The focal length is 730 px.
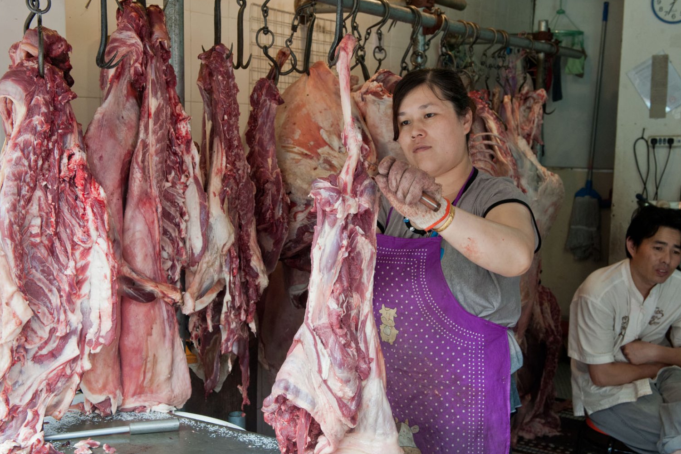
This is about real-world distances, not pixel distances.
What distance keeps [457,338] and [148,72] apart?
1254mm

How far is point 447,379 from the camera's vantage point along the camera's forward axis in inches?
93.7

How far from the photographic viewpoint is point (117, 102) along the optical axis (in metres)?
2.13

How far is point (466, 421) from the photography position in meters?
2.38

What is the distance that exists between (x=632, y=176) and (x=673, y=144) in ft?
1.31

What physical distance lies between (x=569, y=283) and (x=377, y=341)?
542 cm

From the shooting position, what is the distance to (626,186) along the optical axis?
19.8 feet

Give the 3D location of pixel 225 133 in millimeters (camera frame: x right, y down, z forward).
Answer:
(-388, -315, 2484)

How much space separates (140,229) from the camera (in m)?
2.13

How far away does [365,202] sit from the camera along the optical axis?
1.85 m

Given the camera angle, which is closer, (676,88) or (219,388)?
(219,388)

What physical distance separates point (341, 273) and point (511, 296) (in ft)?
2.74

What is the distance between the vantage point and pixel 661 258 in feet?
11.7

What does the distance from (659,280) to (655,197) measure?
8.66 feet

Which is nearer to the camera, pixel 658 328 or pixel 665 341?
pixel 658 328

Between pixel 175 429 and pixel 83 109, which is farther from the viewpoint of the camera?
pixel 83 109

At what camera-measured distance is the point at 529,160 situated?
161 inches

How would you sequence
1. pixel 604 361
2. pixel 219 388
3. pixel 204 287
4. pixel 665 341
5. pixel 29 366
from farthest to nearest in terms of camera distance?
pixel 665 341, pixel 604 361, pixel 219 388, pixel 204 287, pixel 29 366

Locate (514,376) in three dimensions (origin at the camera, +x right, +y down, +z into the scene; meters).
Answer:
(0.73, 0.63, 3.05)

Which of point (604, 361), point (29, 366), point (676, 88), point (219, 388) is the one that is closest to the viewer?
point (29, 366)

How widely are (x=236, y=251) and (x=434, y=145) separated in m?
0.75

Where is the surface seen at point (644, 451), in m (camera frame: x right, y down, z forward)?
(1.42, 1.06, 3.40)

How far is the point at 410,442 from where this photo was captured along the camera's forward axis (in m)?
2.46
